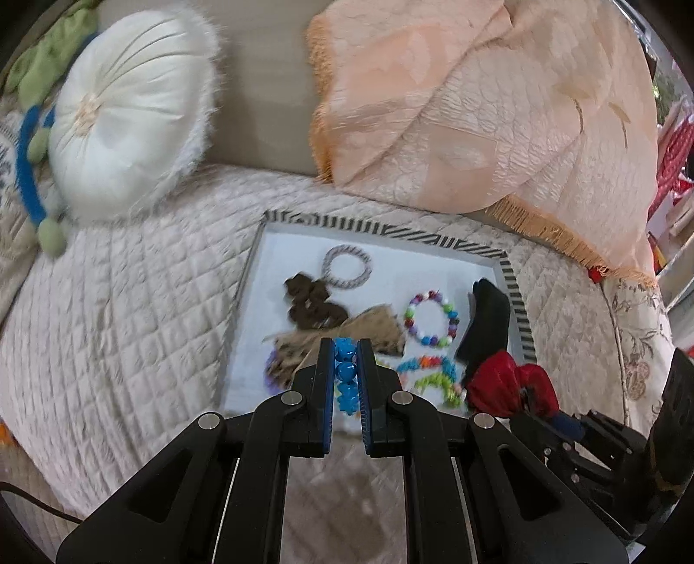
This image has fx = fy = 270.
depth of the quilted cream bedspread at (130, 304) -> Estimated at 245 mm.
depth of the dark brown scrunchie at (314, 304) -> Estimated at 257 mm.
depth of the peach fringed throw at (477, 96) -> Estimated at 267 mm.
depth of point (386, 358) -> Estimated at 258 mm.
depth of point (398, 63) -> Estimated at 244 mm.
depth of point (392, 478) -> Estimated at 195 mm.
